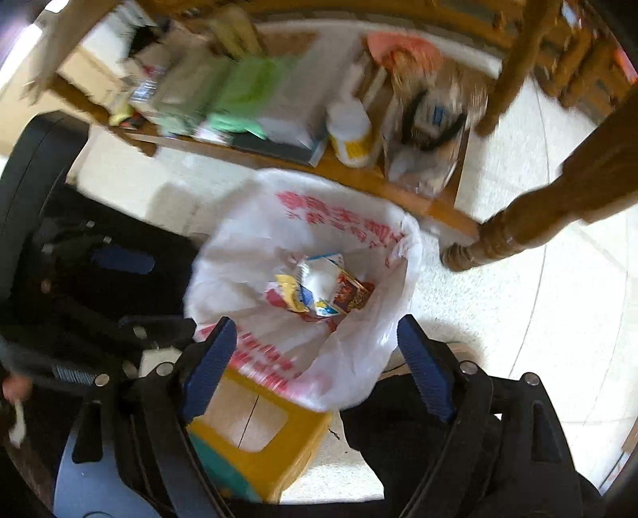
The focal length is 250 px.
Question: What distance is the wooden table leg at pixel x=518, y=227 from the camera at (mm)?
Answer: 178 mm

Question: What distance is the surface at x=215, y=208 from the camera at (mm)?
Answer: 539 mm

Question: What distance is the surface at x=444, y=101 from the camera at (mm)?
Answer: 189 mm

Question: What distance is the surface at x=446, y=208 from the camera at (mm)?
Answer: 272 mm

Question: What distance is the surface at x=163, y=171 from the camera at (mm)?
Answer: 606 mm

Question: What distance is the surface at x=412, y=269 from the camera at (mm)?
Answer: 220 mm

